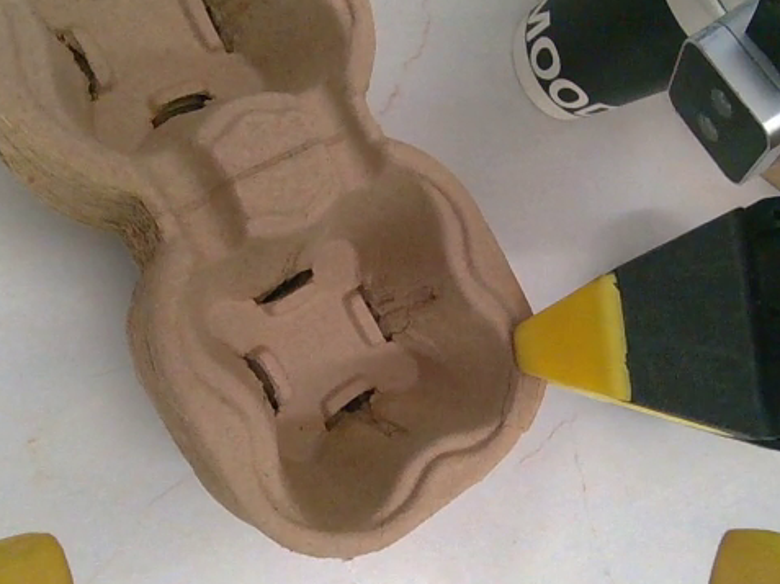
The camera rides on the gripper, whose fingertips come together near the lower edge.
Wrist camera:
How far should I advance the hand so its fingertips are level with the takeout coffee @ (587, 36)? 241 mm
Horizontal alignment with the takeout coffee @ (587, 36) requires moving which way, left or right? Right
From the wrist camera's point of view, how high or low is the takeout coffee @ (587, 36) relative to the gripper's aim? Up 65 mm
